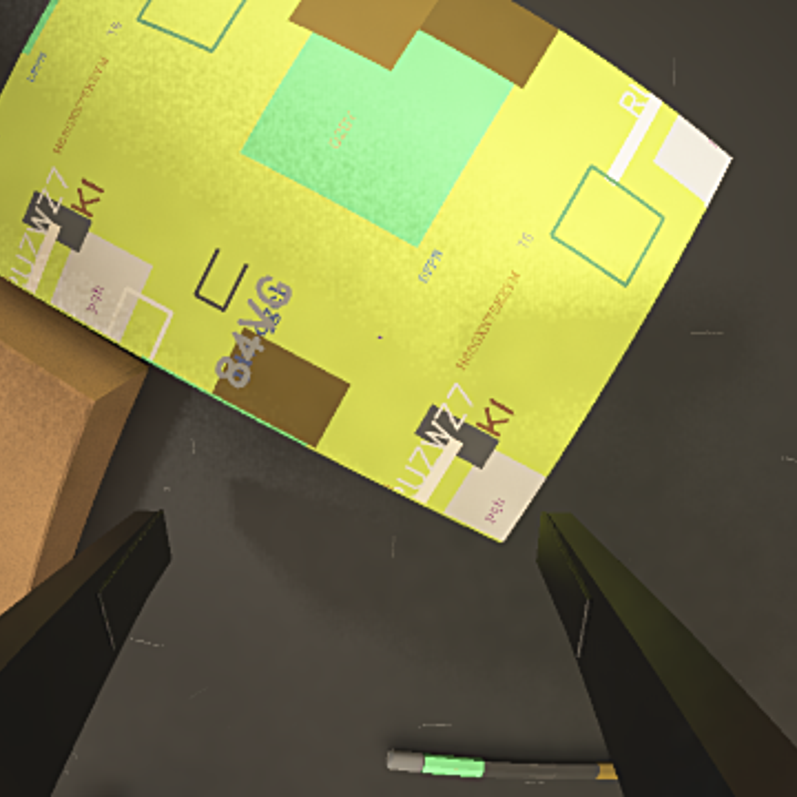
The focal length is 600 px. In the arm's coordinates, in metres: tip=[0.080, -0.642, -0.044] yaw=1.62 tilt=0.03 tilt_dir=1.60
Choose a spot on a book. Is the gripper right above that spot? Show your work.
Book: at (346, 220)
Going straight down, the gripper lands at: (353, 476)
Error right in the image ≈ 0.000 m
Error up in the image ≈ 0.071 m
Image right, in the arm's axes = (cos(yaw), sin(yaw)) = (cos(1.62), sin(1.62)) = (-0.049, 0.999)
Image up, in the arm's axes = (-sin(yaw), cos(yaw)) = (-0.999, -0.049)
Move = error right × image right + error up × image up = 0.000 × (-0.049, 0.999) + 0.071 × (-0.999, -0.049) = (-0.071, -0.003) m
Target = tip + move = (0.080, -0.642) + (-0.071, -0.003) = (0.009, -0.645) m
Length of the move = √((-0.071)² + (-0.003)²) = 0.071 m
Lined up (within 0.02 m)? 0.071 ≥ 0.02, so no
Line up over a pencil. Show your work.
Pencil: at (499, 767)
Going straight down, the gripper lands at: (353, 476)
Error right in the image ≈ 0.050 m
Error up in the image ≈ -0.123 m
Image right, in the arm's axes = (cos(yaw), sin(yaw)) = (cos(1.62), sin(1.62)) = (-0.049, 0.999)
Image up, in the arm's axes = (-sin(yaw), cos(yaw)) = (-0.999, -0.049)
Move = error right × image right + error up × image up = 0.050 × (-0.049, 0.999) + (-0.123) × (-0.999, -0.049) = (0.120, 0.056) m
Target = tip + move = (0.080, -0.642) + (0.120, 0.056) = (0.200, -0.586) m
Length of the move = √(0.120² + 0.056²) = 0.132 m
Lined up before moving (within 0.02 m)? 0.132 ≥ 0.02, so no
